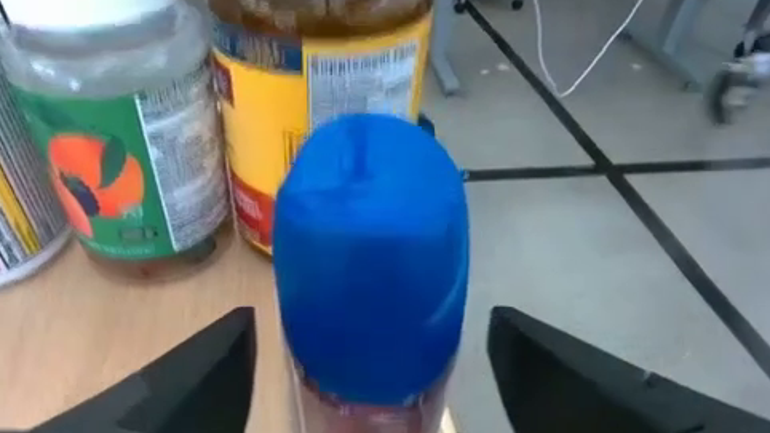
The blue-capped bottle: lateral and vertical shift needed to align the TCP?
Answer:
3 millimetres left, then 20 millimetres up
